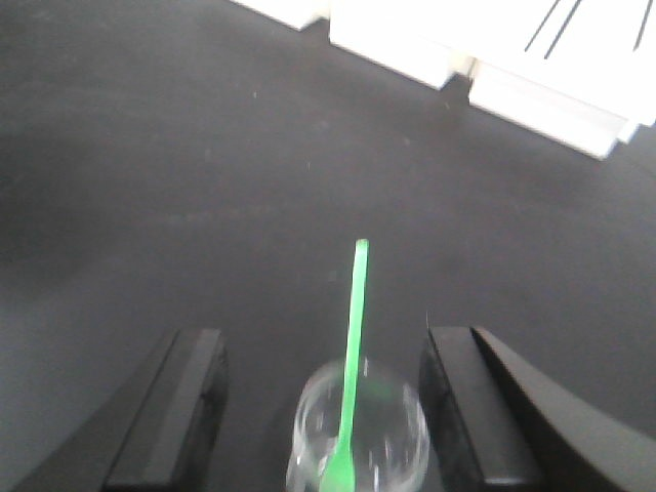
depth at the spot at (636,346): 315 millimetres
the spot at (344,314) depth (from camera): 296 millimetres
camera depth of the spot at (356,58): 523 millimetres
